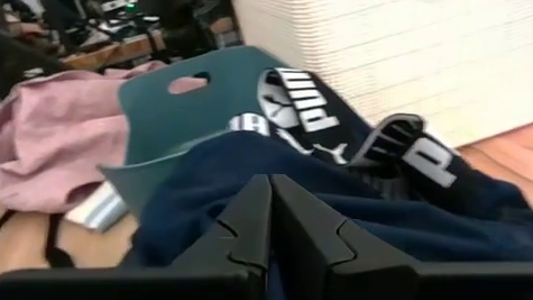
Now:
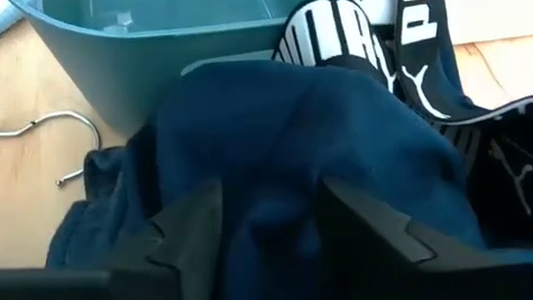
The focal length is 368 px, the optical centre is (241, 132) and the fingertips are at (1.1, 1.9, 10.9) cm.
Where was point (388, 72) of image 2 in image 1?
[302, 148]
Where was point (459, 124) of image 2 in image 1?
[355, 162]
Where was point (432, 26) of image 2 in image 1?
[332, 118]
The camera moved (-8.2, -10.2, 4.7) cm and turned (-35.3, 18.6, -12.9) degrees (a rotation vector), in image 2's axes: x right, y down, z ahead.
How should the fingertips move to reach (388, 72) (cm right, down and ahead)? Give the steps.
Same point in image 1: (302, 148)
Lens distortion: small
Corrected for the turn = (302, 148) rotated by (35.3, -18.6, 12.9) degrees = (202, -104)
Parallax in x = 202 - 388 = -186 px
Pixels from centre = 202 - 241 = -39 px
Depth = (focal length · move right - pixels from centre · move ahead) / parallax = (368 · (-8.2) - (-39) · 4.7) / (-186) = (-3017.6 - (-183.3)) / (-186) = -2834.3 / (-186) = 15.2 cm
Right of the camera = (x - centre x) · depth / focal length = (388 - 241) · 15.2 / 368 = 6.1 cm
Down from the camera = (y - centre y) · depth / focal length = (72 - 132) · 15.2 / 368 = -2.5 cm
From the fingertips = (right, down, depth) - fingertips = (6.1, -2.5, 15.2) - (1.1, 1.9, 10.9) = (5.0, -4.4, 4.3) cm
Between the fingers? no
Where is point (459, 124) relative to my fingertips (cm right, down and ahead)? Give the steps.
Same point in image 1: (355, 162)
Lens distortion: small
Corrected for the turn = (355, 162) rotated by (35.3, -18.6, 12.9) degrees = (254, -67)
Parallax in x = 254 - 459 = -205 px
Pixels from centre = 254 - 241 = 13 px
Depth = (focal length · move right - pixels from centre · move ahead) / parallax = (368 · (-8.2) - 13 · 4.7) / (-205) = (-3017.6 - 61.1) / (-205) = -3078.7 / (-205) = 15.0 cm
Right of the camera = (x - centre x) · depth / focal length = (459 - 241) · 15.0 / 368 = 8.9 cm
Down from the camera = (y - centre y) · depth / focal length = (124 - 132) · 15.0 / 368 = -0.3 cm
From the fingertips = (right, down, depth) - fingertips = (8.9, -0.3, 15.0) - (1.1, 1.9, 10.9) = (7.8, -2.2, 4.1) cm
Between the fingers? no
